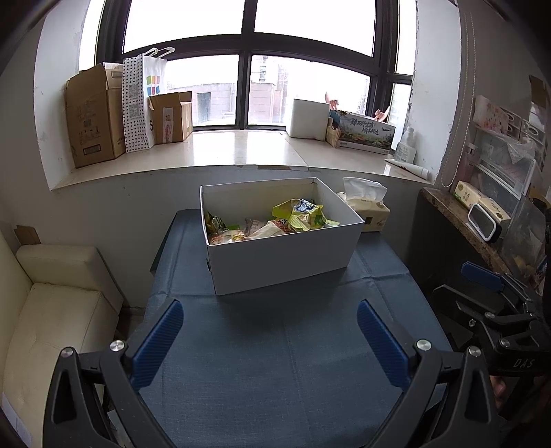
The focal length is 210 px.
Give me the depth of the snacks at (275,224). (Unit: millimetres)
400 mm
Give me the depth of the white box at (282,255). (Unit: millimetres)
349 mm
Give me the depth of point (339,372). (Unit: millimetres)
265 mm
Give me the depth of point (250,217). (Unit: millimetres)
519 mm
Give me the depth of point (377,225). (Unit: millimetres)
542 mm
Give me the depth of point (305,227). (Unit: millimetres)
339 mm
